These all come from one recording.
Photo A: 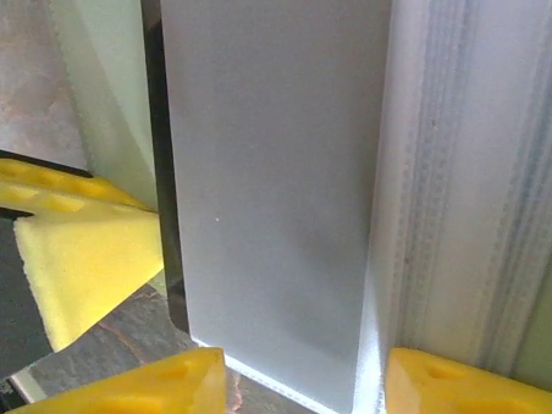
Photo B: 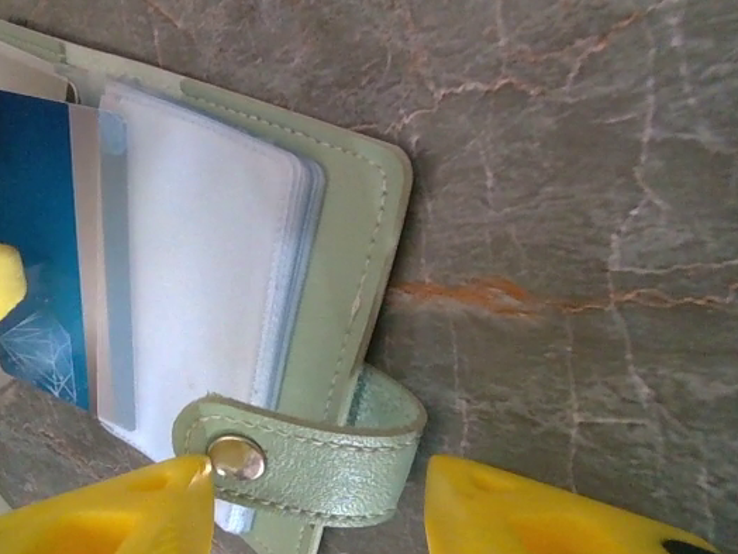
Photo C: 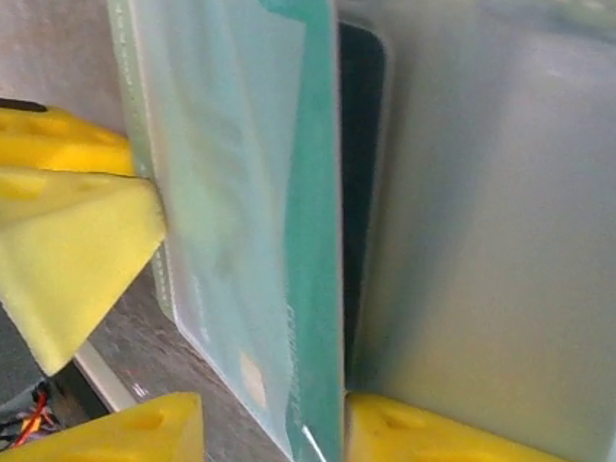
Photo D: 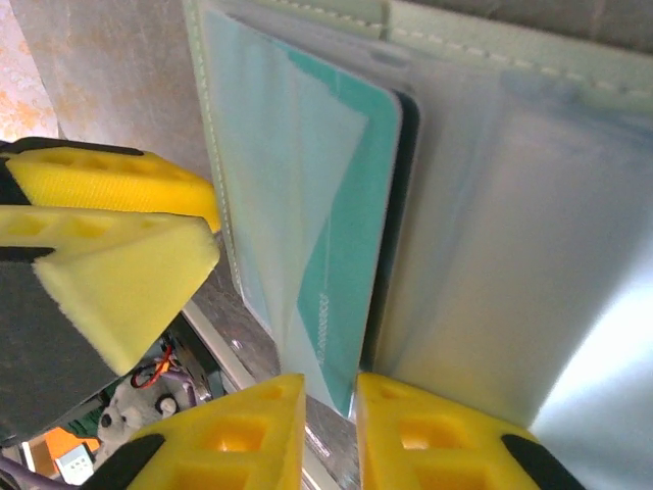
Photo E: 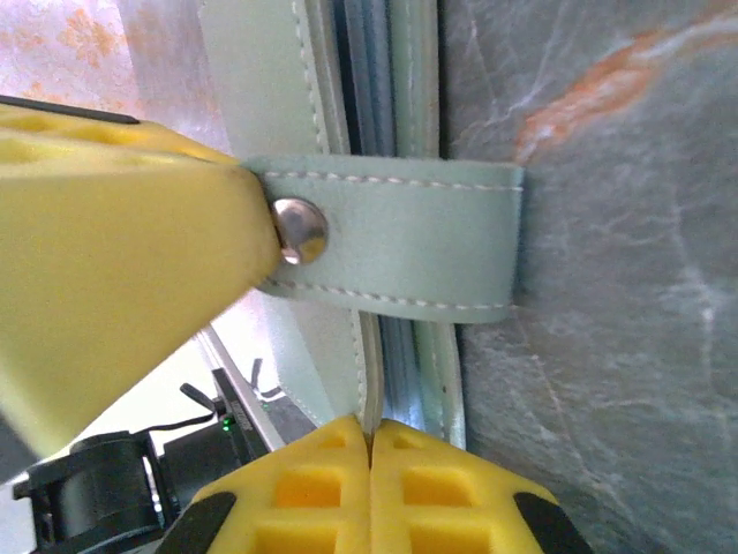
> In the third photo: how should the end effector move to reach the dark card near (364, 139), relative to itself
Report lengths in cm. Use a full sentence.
Expressed in the hand's own frame, the displacement to the dark card near (364, 139) is 1.3cm to the right, 4.6cm up and 0.7cm forward.
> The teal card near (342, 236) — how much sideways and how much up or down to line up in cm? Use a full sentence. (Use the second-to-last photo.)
The alignment correction needed for the teal card near (342, 236) in the tool frame is 0.2cm to the right and 4.0cm up.
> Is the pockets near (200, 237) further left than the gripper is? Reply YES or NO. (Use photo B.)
YES
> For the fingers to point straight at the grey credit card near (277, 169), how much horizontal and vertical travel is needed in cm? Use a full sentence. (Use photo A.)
Aiming the tool tip at the grey credit card near (277, 169) without moving forward requires 0.6cm to the left and 3.8cm up.
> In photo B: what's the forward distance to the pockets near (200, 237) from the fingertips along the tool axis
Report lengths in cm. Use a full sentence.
The fingertips would come level with the pockets near (200, 237) after a forward move of 3.4cm.
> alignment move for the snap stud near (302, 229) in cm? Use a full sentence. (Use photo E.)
For the TCP to aim directly at the snap stud near (302, 229), the required in-plane correction is 1.0cm to the left and 5.1cm up.
